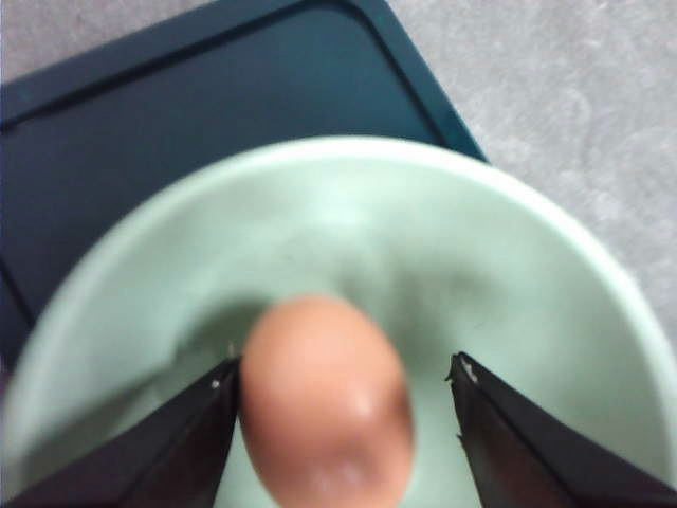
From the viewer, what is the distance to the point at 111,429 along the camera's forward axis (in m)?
0.107

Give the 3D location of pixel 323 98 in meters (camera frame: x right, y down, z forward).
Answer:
(-0.010, -0.055, 0.173)

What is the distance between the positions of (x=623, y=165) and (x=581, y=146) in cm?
1.9

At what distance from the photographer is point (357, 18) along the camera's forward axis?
181mm

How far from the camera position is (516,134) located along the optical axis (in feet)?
0.612

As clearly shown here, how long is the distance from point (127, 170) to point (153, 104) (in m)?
0.025

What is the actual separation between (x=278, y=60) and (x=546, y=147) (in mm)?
106

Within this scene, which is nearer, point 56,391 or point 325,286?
point 56,391

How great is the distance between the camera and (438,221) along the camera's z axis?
125mm

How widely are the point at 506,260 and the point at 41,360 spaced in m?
0.106

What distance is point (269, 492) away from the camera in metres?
0.103

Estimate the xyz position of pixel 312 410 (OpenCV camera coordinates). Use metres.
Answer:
(-0.008, 0.032, 0.098)

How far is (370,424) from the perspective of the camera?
0.100 m

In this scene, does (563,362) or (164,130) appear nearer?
(563,362)

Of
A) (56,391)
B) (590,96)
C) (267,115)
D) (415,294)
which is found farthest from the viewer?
(590,96)

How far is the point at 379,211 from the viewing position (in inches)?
5.01

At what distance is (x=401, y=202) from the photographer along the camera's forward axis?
12.3 cm

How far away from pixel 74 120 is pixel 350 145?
103 millimetres

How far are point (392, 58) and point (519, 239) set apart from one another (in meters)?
0.095

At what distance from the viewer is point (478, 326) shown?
0.456 feet

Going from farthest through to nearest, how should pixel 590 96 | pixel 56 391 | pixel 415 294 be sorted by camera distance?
pixel 590 96 → pixel 415 294 → pixel 56 391

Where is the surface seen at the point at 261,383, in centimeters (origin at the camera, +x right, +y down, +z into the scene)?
(-1.9, 2.8, 10.4)
